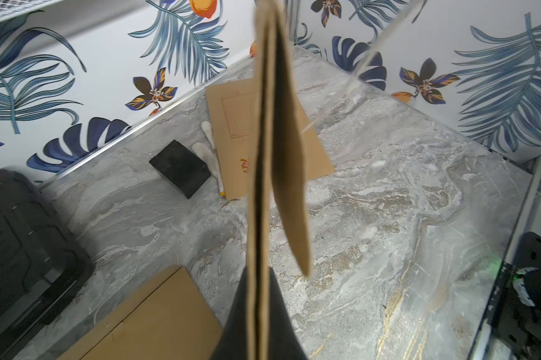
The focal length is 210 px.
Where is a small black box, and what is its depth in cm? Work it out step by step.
Pixel: (176, 163)
Edges: (162, 150), (201, 185)
Span in the image = √((201 − 162)² + (185 − 150)²) = 52 px
Real span ≈ 10.8 cm
Depth = focal length × real span ÷ span in the image = 210 × 10.8 ÷ 52 = 43.6 cm
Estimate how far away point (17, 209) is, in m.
0.350
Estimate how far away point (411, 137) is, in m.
0.516
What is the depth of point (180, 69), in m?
0.547
